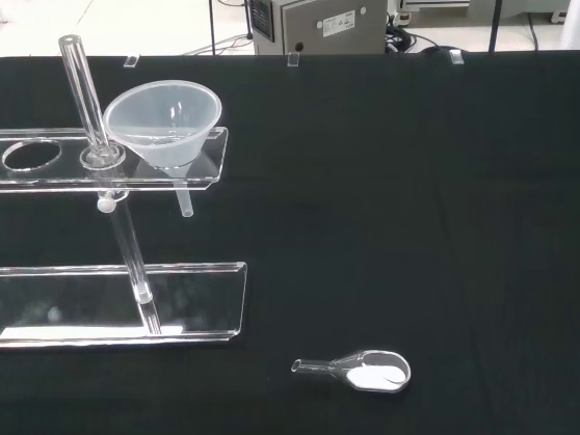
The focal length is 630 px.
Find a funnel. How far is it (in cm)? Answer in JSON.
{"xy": [162, 123], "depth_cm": 52.4}
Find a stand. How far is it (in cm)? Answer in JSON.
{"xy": [126, 305], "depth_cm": 63.9}
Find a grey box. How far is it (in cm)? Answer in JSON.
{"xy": [313, 14], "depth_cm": 169.8}
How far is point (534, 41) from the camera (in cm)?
225.8
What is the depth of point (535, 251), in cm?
69.8
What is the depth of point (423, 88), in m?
0.97
